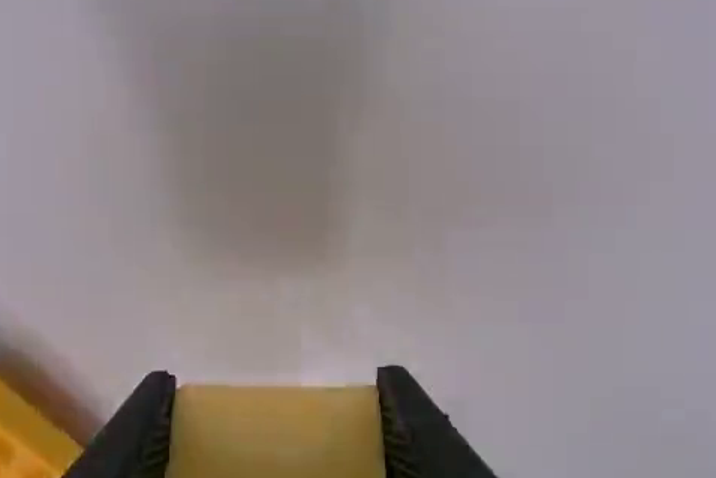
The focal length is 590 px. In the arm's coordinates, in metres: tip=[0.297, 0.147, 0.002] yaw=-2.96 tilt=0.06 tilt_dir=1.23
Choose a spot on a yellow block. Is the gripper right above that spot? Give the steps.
Yellow block: pixel (277, 468)
Where the gripper would land: (283, 403)
Error right in the picture ≈ -0.001 m
Error up in the picture ≈ 0.001 m
Picture right, in the arm's axes = (cos(yaw), sin(yaw)) = (cos(-2.96), sin(-2.96)) = (-0.984, -0.181)
Picture up, in the arm's axes = (-sin(yaw), cos(yaw)) = (0.181, -0.984)
Move = error right × picture right + error up × picture up = -0.001 × (-0.984, -0.181) + 0.001 × (0.181, -0.984) = (0.001, -0.001) m
New position = tip + move = (0.297, 0.147) + (0.001, -0.001) = (0.298, 0.146) m
Distance to move = √(0.001² + (-0.001)²) = 0.001 m
Lined up (within 0.02 m)? 0.001 < 0.02, so yes
